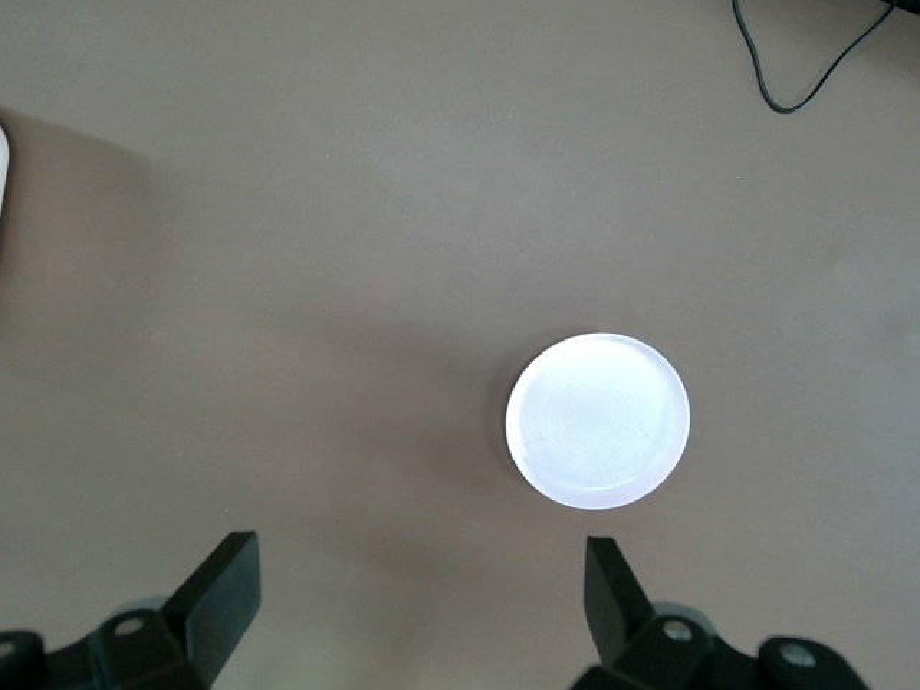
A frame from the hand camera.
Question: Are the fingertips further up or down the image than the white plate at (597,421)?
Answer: The fingertips are further down in the image.

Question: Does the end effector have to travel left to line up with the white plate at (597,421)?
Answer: no

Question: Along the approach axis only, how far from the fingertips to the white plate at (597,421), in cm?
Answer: It's 39.8 centimetres.

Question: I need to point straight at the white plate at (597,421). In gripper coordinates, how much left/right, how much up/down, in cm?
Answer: It's 15.1 centimetres to the right and 6.3 centimetres down.

